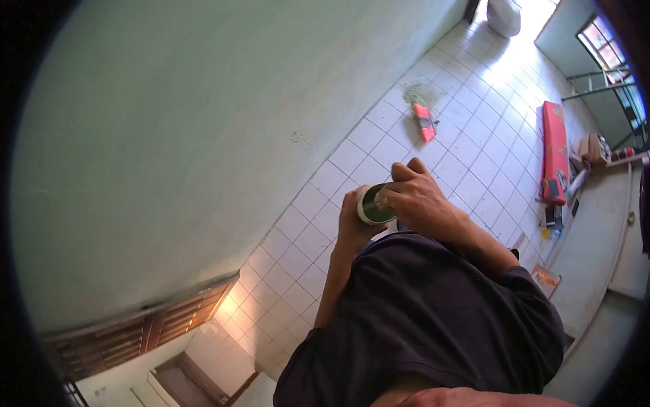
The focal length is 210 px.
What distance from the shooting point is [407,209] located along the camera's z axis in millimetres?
289

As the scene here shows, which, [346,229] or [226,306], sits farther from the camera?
[226,306]

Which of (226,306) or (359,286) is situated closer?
(359,286)

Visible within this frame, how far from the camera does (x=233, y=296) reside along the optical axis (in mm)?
1698

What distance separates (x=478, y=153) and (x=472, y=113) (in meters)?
0.351

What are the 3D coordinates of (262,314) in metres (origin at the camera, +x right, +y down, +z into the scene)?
(-0.552, 0.966, 1.621)

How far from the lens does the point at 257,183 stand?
1.391 meters

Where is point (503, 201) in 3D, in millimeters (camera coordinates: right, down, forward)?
(1348, -17, 1181)

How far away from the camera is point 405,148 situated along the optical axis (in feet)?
4.630

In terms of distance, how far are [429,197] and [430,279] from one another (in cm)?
12.1

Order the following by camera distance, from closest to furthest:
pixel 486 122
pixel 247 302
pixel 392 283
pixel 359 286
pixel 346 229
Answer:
1. pixel 392 283
2. pixel 359 286
3. pixel 346 229
4. pixel 486 122
5. pixel 247 302

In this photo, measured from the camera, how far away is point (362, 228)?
441 millimetres

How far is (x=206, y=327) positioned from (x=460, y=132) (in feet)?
10.139

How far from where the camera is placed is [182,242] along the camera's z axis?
0.907m

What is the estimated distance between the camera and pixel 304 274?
154.0cm

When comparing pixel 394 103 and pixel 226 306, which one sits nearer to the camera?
pixel 394 103

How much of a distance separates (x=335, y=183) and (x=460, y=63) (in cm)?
164.1

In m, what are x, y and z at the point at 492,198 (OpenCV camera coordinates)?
(1.233, -0.040, 1.202)

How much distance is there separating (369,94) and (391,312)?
4.714 feet

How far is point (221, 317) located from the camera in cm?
174.2

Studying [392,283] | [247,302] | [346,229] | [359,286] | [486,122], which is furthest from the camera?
[247,302]

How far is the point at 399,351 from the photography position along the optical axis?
17.8cm

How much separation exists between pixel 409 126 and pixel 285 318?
5.940ft
